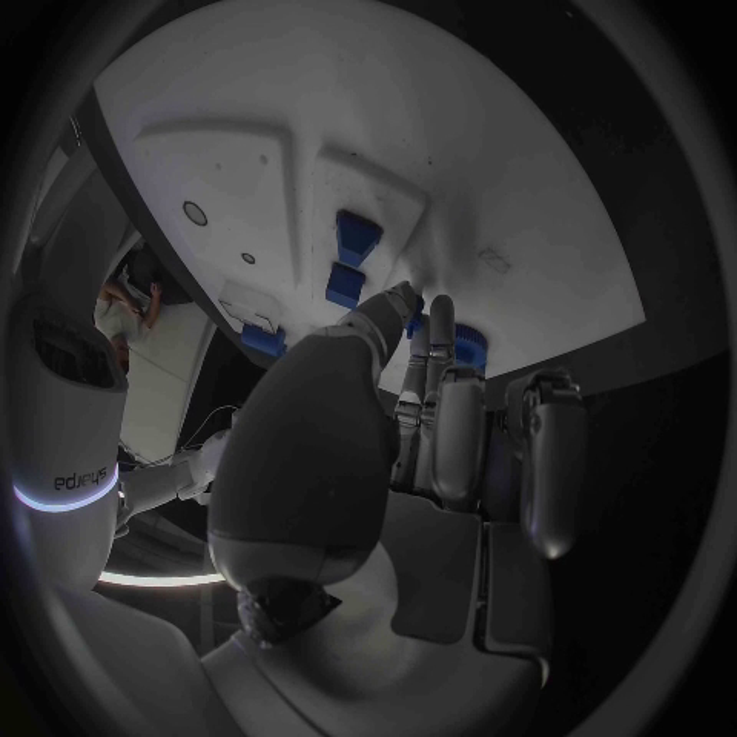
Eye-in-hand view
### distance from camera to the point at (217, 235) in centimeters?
12.3 centimeters

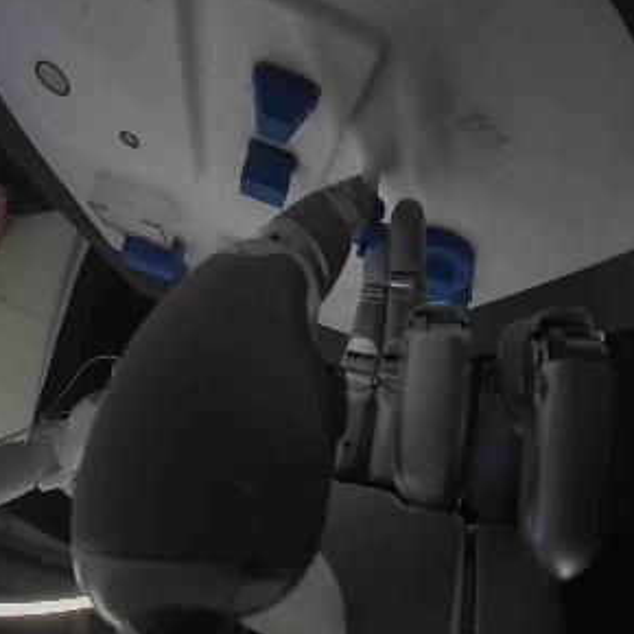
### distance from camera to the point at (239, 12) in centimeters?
7.2 centimeters

